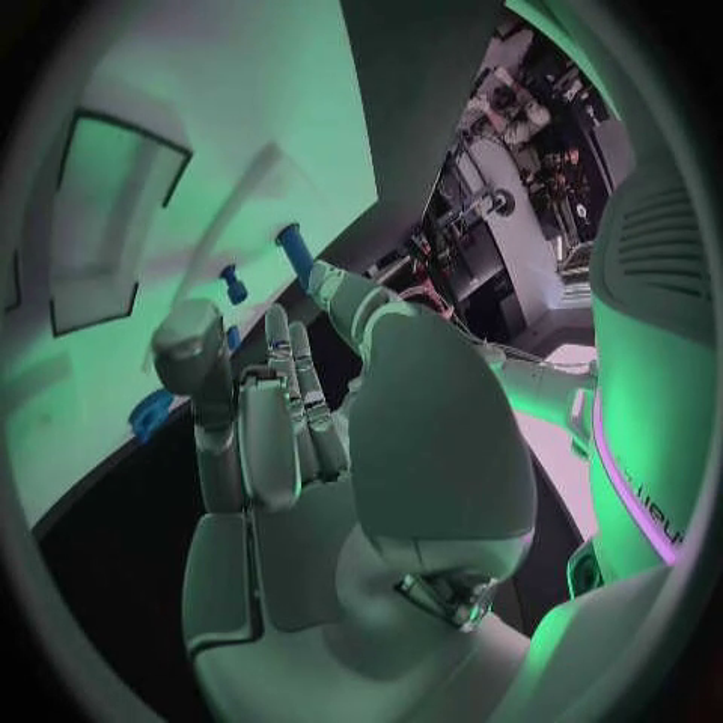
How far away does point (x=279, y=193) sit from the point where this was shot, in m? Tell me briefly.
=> Point (x=279, y=193) sits about 0.10 m away.
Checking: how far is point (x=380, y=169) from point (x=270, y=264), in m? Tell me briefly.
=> The distance is about 0.13 m.
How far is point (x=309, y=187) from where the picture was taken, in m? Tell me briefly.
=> I'd estimate 0.12 m.
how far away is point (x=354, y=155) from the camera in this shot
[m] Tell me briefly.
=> Maybe 0.12 m.
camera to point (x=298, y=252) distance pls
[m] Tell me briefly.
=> Depth: 0.14 m.
